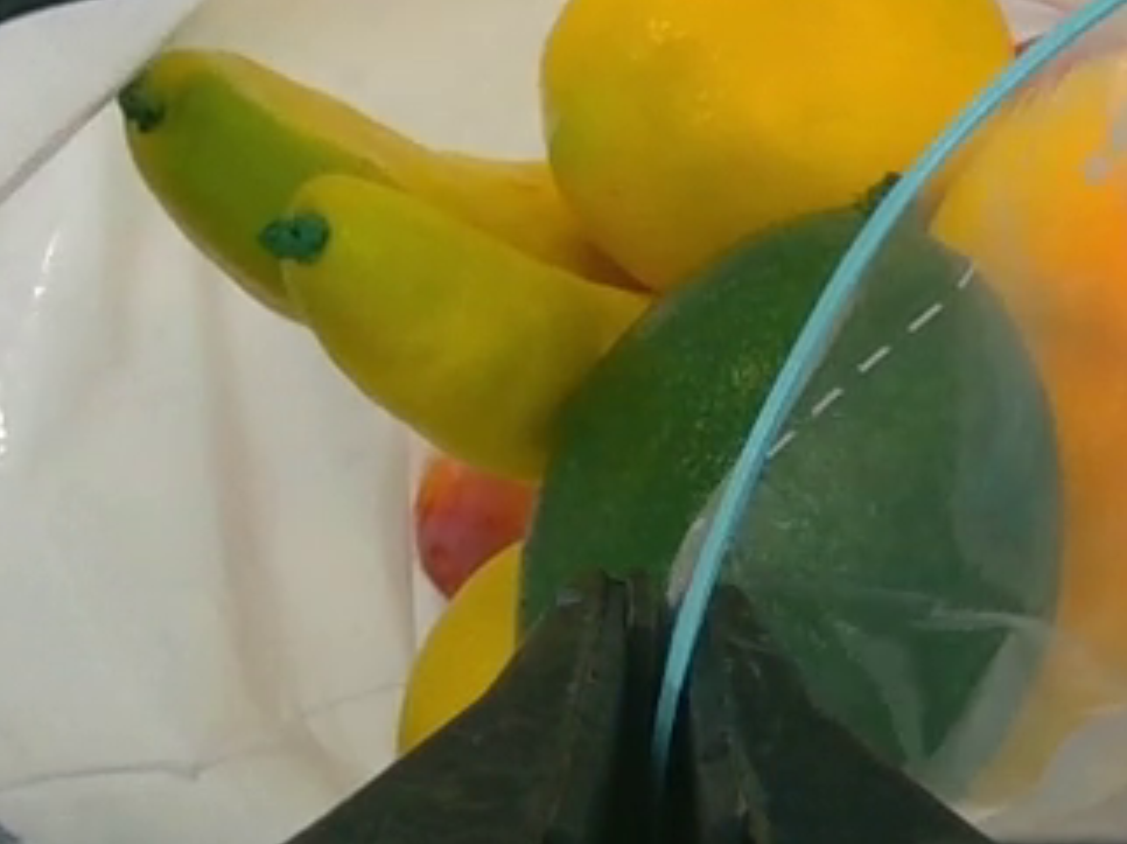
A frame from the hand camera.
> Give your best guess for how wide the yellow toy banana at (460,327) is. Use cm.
2.4
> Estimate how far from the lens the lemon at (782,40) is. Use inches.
8.2
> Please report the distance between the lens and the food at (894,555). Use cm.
16.2
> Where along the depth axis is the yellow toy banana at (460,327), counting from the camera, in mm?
176
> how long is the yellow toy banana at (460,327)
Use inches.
1.5
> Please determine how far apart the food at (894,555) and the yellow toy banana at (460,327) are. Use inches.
2.2
